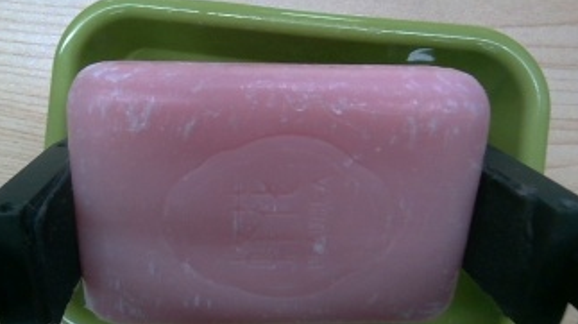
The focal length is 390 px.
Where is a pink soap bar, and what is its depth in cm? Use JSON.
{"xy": [276, 179], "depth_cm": 6.8}
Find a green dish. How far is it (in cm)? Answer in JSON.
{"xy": [133, 27], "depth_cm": 10.0}
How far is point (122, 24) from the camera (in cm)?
9.7
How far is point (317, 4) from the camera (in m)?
0.133
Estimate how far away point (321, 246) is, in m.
0.072
